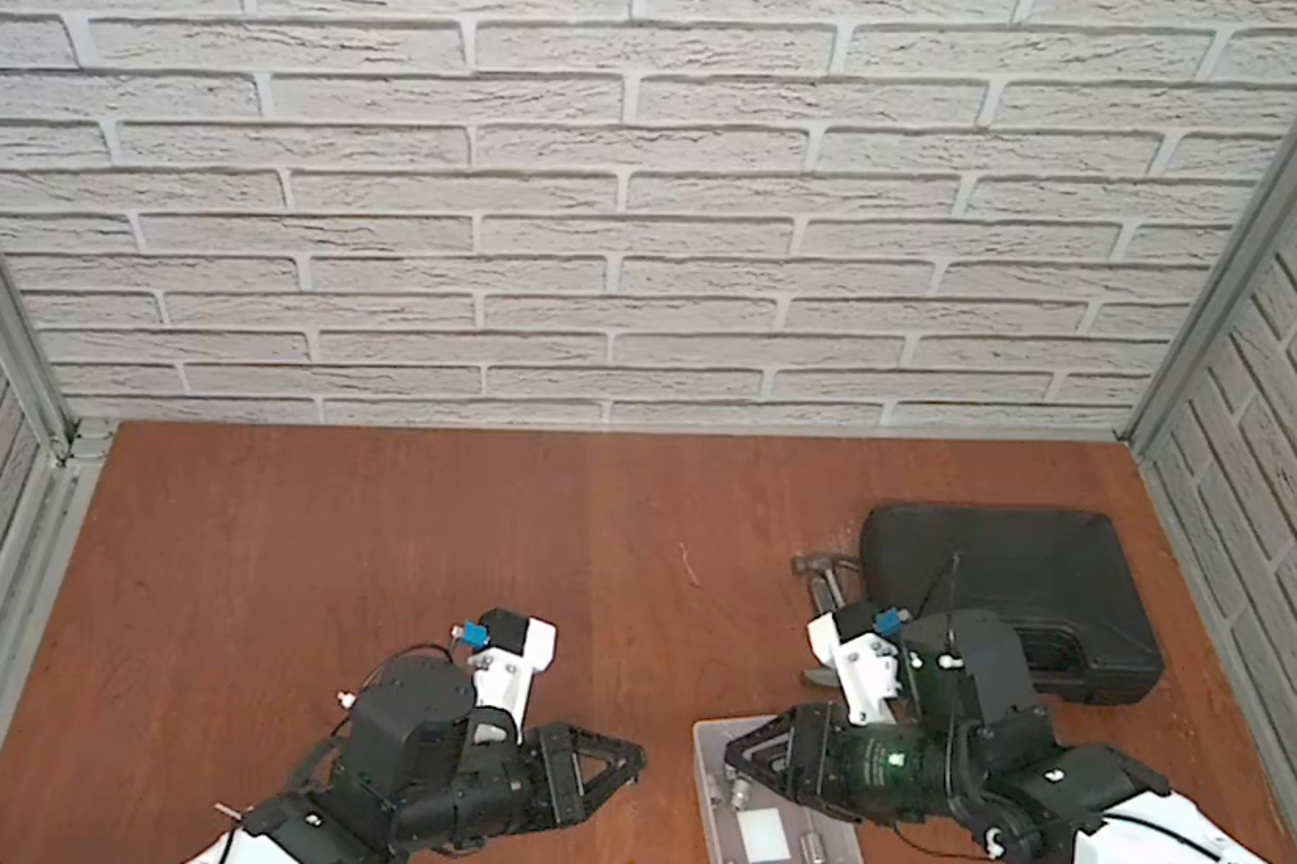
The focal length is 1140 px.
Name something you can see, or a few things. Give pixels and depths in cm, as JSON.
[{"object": "black plastic tool case", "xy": [925, 566], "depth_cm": 106.7}]
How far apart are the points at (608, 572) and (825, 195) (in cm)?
40.7
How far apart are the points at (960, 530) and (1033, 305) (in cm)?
25.8
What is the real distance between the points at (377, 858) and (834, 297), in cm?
76.0
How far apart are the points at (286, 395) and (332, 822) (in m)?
0.68
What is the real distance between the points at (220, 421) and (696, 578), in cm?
54.9
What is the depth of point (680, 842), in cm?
93.5
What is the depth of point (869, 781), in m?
0.73
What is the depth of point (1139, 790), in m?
0.60
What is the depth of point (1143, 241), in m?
1.08
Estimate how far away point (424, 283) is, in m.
1.13
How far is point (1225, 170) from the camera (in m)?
1.02
